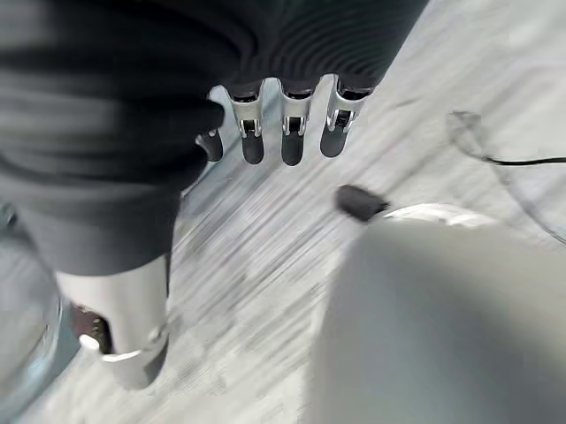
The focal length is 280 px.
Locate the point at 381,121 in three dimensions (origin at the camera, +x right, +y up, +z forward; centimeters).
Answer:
(23.3, 21.6, 58.2)

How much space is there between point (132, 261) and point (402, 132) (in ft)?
2.04

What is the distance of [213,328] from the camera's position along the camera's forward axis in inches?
28.74

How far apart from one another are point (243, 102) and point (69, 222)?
93 millimetres

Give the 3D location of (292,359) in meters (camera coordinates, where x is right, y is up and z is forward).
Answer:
(0.053, -0.311, 0.646)

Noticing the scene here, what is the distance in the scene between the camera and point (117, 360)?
0.241 feet

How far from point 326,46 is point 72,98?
5.9 cm

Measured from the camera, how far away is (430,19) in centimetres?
55.3

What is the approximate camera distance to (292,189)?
25.57 inches

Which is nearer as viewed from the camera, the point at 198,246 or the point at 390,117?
the point at 390,117

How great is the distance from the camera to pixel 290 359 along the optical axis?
648mm

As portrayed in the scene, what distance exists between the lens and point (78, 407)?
96.4 centimetres

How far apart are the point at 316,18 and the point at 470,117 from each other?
2.034ft

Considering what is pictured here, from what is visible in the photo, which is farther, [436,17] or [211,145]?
[436,17]

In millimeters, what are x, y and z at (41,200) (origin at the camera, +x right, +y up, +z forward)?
(-40, 4, 49)

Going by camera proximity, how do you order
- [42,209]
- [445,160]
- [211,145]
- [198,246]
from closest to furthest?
[42,209]
[211,145]
[445,160]
[198,246]

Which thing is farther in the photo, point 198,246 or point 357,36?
point 198,246

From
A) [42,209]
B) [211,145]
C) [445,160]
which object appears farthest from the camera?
[445,160]

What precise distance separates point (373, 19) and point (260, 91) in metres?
0.06

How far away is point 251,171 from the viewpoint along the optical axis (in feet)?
2.27

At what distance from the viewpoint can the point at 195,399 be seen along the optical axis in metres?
0.75

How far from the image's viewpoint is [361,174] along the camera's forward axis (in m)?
0.60

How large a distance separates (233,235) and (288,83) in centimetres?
62.2
